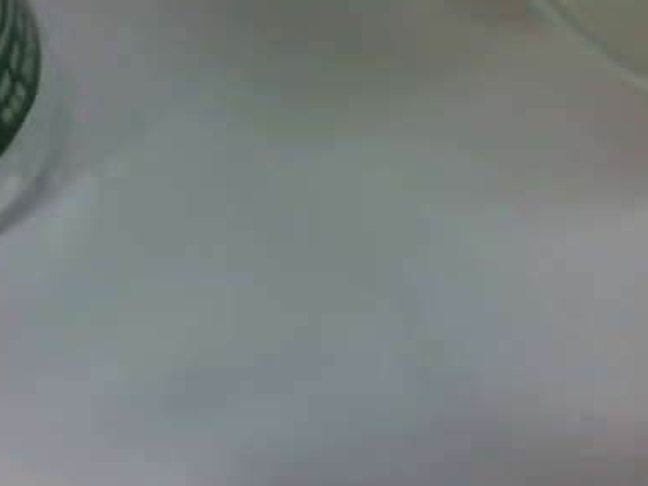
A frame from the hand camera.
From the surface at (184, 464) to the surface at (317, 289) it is 4.3 cm.
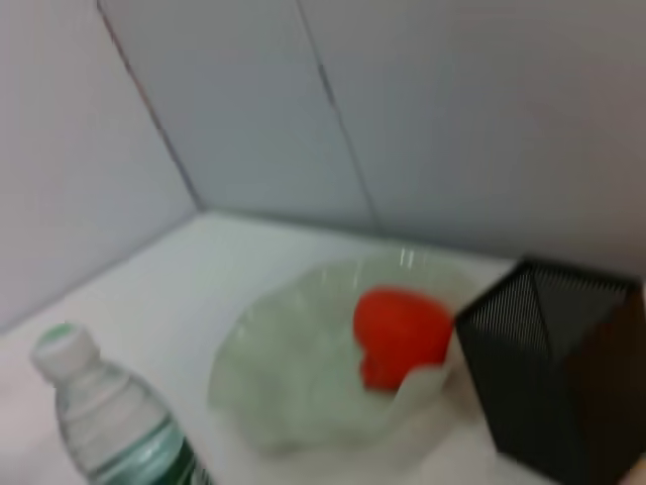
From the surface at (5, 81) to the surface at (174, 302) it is 38.2 cm.
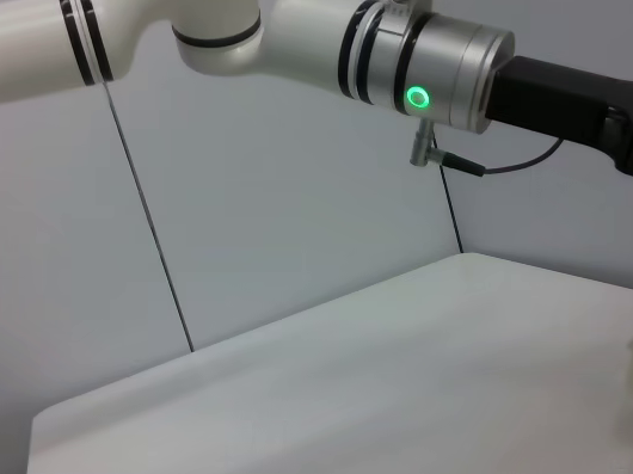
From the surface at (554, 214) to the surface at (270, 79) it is 38.2 cm.
